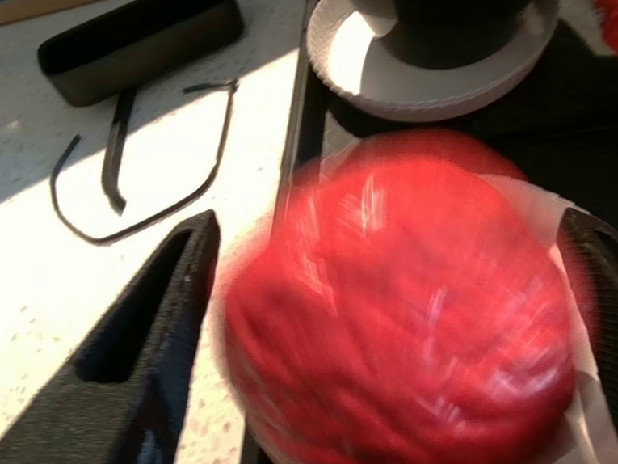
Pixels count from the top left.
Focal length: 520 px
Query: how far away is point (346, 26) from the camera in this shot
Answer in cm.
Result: Maybe 27 cm.
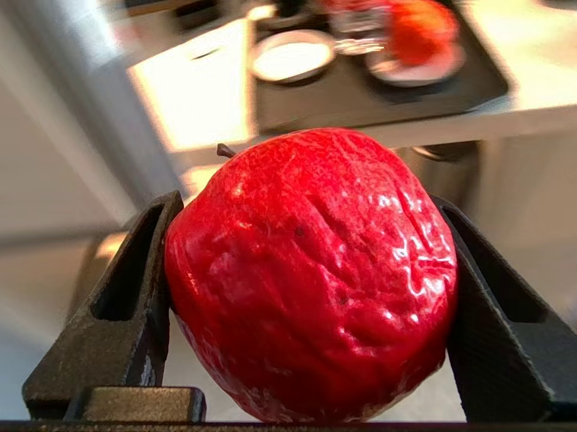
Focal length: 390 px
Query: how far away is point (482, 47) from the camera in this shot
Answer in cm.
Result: Maybe 51 cm.
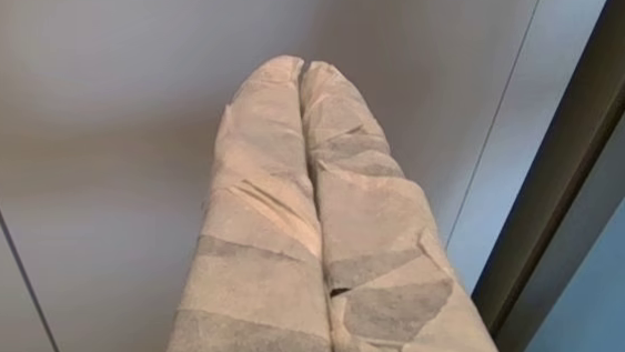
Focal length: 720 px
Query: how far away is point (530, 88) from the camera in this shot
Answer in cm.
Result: Maybe 70 cm.
